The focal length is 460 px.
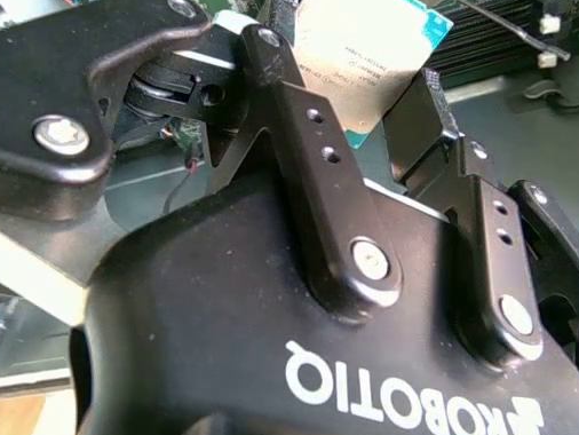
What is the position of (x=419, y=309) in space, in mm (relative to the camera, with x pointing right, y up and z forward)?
(20, -14, 69)

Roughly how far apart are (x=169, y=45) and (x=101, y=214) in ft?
0.13

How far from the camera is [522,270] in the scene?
7.7 centimetres

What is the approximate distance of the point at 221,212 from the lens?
0.06 m

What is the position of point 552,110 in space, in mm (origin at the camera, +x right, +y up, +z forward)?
(139, 56, 232)

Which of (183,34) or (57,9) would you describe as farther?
(57,9)

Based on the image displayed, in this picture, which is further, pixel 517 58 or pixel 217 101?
pixel 517 58

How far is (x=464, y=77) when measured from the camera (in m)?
0.26

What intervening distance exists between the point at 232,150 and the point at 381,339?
0.05m

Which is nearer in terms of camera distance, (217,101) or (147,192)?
(217,101)

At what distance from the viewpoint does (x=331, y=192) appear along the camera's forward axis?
68 millimetres

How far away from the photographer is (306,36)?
125mm

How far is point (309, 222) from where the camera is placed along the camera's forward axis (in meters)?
0.07

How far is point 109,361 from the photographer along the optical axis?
0.05m

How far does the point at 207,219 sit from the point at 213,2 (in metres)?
0.20

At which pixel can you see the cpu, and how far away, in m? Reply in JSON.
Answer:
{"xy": [366, 41], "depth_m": 0.126}

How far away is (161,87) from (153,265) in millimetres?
54

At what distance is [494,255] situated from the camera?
0.249 ft
